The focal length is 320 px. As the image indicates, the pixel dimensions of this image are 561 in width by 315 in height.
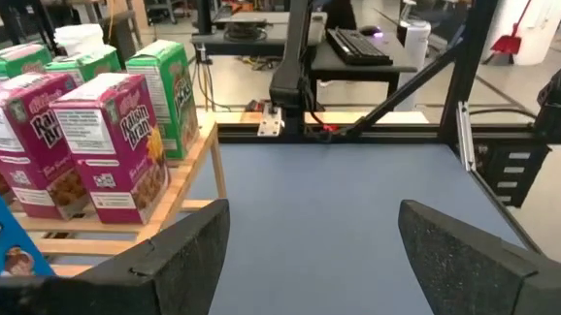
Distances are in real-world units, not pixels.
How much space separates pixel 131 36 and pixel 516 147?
516.6 cm

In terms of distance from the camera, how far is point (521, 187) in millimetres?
766

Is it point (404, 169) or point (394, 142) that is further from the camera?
point (394, 142)

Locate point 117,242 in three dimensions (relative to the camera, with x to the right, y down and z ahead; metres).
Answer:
(-0.141, 0.074, 0.274)

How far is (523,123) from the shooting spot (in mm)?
767

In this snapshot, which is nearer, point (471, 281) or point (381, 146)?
point (471, 281)

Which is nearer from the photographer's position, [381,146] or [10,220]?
[10,220]

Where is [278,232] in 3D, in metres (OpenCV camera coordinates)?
(-0.004, 0.122, 0.511)

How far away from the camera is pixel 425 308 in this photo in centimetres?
39.1

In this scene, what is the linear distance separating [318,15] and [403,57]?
1.567ft

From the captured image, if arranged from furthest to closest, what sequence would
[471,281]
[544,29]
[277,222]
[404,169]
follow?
[544,29] > [404,169] > [277,222] > [471,281]

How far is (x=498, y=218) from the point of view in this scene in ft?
1.707

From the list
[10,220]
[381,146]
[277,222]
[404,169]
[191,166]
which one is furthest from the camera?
[381,146]

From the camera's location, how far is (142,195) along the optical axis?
0.933 ft

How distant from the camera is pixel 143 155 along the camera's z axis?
0.284 m

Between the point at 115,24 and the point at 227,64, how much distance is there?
166.2 cm

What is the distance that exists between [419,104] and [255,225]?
2698 mm

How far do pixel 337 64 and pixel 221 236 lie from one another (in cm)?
108.2

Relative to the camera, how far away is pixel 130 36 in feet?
15.407

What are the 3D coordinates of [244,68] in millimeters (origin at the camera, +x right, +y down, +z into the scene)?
(-459, -1129, 3990)

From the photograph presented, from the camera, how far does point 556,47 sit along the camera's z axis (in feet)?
15.099

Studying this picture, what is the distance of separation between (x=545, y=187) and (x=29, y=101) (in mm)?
2532

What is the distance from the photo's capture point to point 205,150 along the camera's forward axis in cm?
42.4
